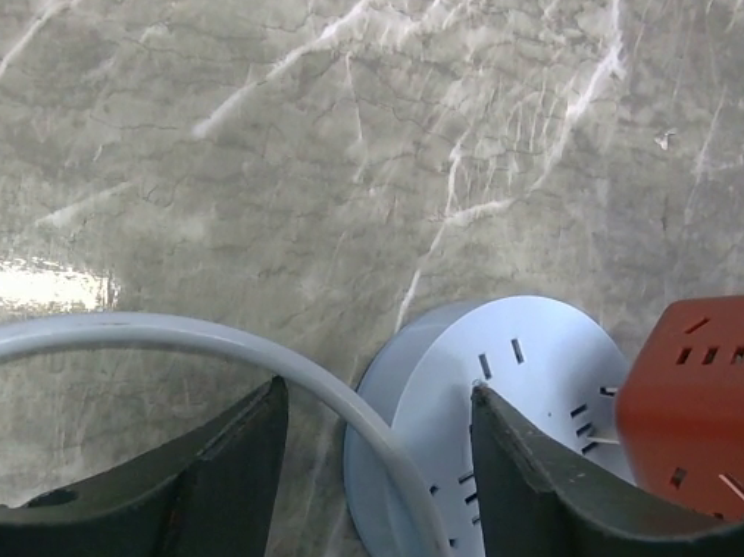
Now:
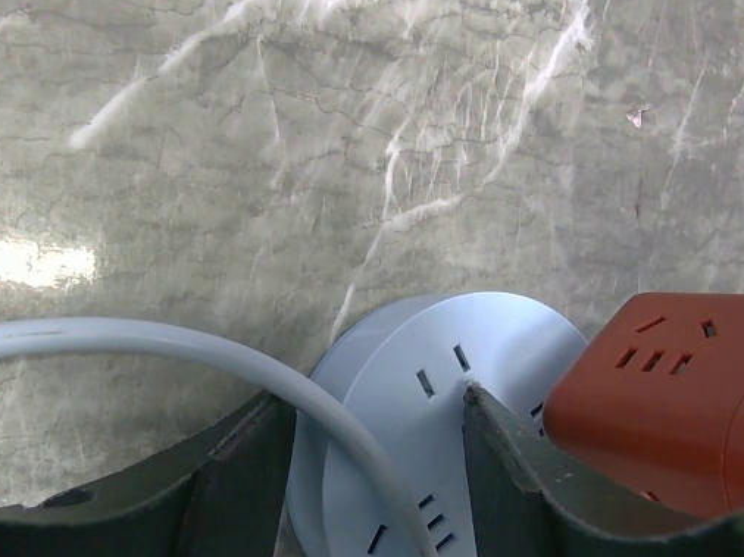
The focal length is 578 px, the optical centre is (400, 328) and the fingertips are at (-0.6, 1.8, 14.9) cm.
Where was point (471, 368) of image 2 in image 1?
[524, 360]
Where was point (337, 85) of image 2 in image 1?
[410, 98]
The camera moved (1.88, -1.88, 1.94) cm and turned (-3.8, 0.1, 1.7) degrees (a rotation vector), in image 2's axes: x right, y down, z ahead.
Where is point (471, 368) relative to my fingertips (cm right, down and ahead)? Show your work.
Match in image 1: (524, 360)
Lens distortion: small
Corrected for the turn = (524, 360) rotated by (3.8, -0.1, -1.7) degrees = (523, 318)
Disparity in x = 523 - 471 = 52 px
Pixels from centre = 523 - 400 = 123 px
Depth = (focal length * move right - pixels from centre * move ahead) / disparity = (578 * 1.88 - 123 * 1.94) / 52 = (1086.64 - 238.62) / 52 = 848.02 / 52 = 16.3 cm
Right of the camera = (x - centre x) * depth / focal length = (471 - 400) * 16.3 / 578 = 2.0 cm
Down from the camera = (y - centre y) * depth / focal length = (368 - 328) * 16.3 / 578 = 1.1 cm
Offset = (right, down, depth) - fingertips = (2.0, 1.1, 16.3) - (-0.6, 1.8, 14.9) = (2.6, -0.7, 1.4) cm
Would the fingertips close on that exact spot? maybe
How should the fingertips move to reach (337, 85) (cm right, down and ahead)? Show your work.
Match in image 1: (410, 98)
Lens distortion: small
Corrected for the turn = (410, 98) rotated by (3.8, -0.1, -1.7) degrees = (402, 52)
Disparity in x = 402 - 337 = 65 px
Pixels from centre = 402 - 400 = 2 px
Depth = (focal length * move right - pixels from centre * move ahead) / disparity = (578 * 1.88 - 2 * 1.94) / 65 = (1086.64 - 3.88) / 65 = 1082.76 / 65 = 16.7 cm
Right of the camera = (x - centre x) * depth / focal length = (337 - 400) * 16.7 / 578 = -1.8 cm
Down from the camera = (y - centre y) * depth / focal length = (85 - 328) * 16.7 / 578 = -7.0 cm
Offset = (right, down, depth) - fingertips = (-1.8, -7.0, 16.7) - (-0.6, 1.8, 14.9) = (-1.2, -8.8, 1.8) cm
Would the fingertips close on that exact spot? no
